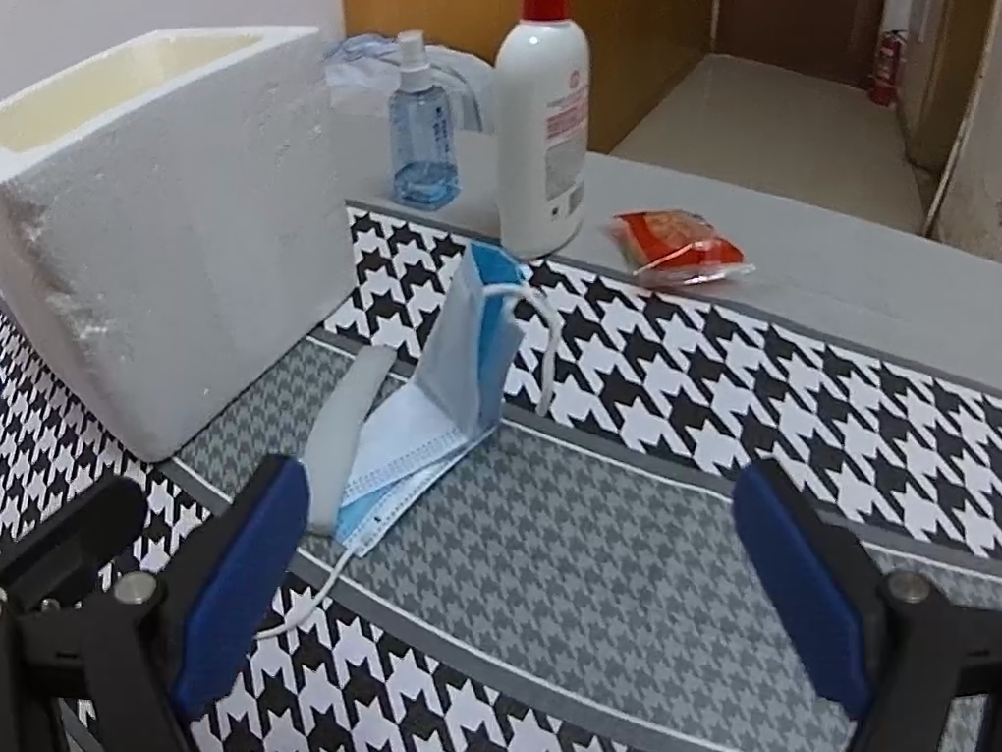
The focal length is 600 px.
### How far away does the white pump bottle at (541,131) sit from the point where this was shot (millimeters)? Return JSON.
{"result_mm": 329}

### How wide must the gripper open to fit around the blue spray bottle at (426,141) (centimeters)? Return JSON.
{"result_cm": 4.6}

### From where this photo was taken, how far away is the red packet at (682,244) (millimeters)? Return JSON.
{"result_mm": 349}

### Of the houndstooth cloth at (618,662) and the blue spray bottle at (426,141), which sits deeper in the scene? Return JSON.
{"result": "blue spray bottle"}

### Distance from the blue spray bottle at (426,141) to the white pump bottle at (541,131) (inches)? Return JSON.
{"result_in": 4.6}

